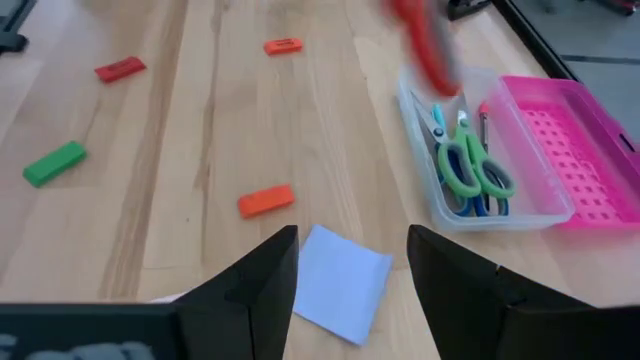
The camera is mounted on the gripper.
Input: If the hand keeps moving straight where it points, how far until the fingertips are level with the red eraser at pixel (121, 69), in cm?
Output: Approx. 28.8 centimeters.
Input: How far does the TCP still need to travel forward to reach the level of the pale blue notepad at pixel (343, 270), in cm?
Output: 13.3 centimeters.
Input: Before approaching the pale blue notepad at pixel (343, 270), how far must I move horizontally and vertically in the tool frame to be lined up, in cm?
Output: Go 0.8 centimeters right and 10.9 centimeters down.
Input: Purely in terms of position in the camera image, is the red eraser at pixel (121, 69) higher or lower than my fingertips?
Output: The red eraser at pixel (121, 69) is higher in the camera image.
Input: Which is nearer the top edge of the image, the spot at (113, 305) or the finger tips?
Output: The finger tips are nearer the top of the image than the spot at (113, 305).
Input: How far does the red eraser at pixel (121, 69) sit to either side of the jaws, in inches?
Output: Approximately 9.3 inches left.
